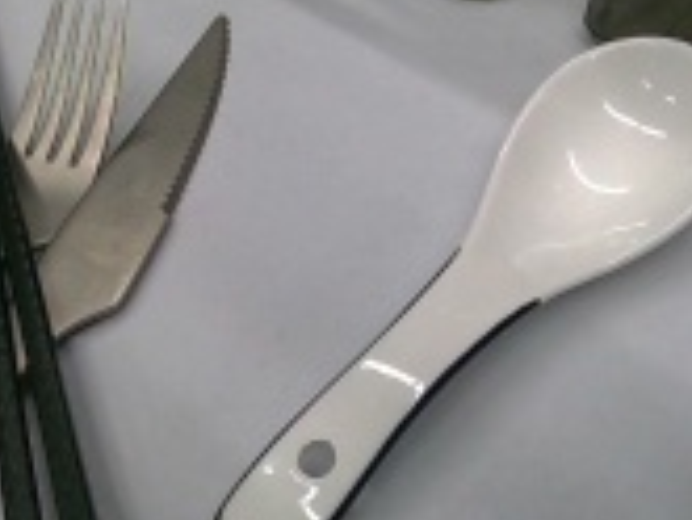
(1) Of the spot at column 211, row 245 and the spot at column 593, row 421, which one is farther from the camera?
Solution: Ranking the spot at column 593, row 421 and the spot at column 211, row 245 by depth, the farther comes out as the spot at column 211, row 245.
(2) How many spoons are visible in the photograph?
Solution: There is one spoon visible.
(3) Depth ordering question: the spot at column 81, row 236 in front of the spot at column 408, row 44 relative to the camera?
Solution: yes
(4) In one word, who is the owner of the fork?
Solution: Indeterminable.
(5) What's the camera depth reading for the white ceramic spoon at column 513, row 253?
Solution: The z-distance from the camera to the white ceramic spoon at column 513, row 253 is 17.1 centimeters.
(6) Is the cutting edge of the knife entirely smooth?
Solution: No, part of the edge is serrated.
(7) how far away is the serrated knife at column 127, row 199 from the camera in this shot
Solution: The serrated knife at column 127, row 199 appears at a camera distance of 19.3 centimeters.
